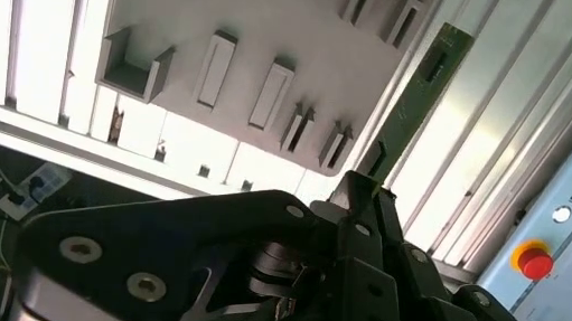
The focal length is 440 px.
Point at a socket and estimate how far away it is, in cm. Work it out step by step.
Pixel: (53, 175)
Endpoints: (26, 179), (43, 200)
Apparent size = √((43 − 26)² + (200 − 179)²) = 27 px
Real size ≈ 7.6 cm
Depth = focal length × real size ÷ apparent size = 440 × 7.6 ÷ 27 = 123.9 cm
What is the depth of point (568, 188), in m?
0.385
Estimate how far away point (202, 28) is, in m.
0.326
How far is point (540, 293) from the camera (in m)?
0.453
